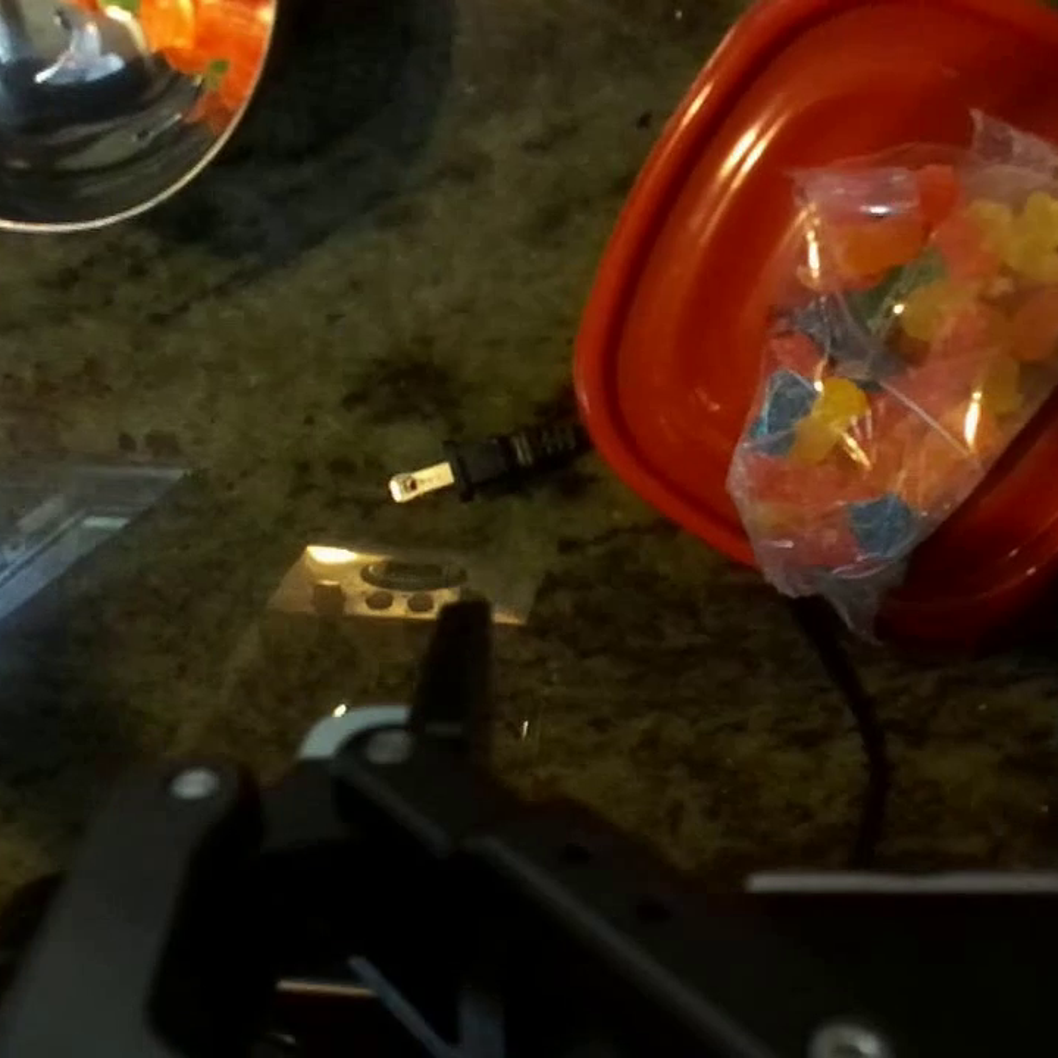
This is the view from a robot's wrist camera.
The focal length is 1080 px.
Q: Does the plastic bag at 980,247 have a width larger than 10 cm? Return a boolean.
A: False
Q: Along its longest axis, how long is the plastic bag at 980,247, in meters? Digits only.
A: 0.112
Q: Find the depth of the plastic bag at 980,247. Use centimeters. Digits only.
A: 25.2
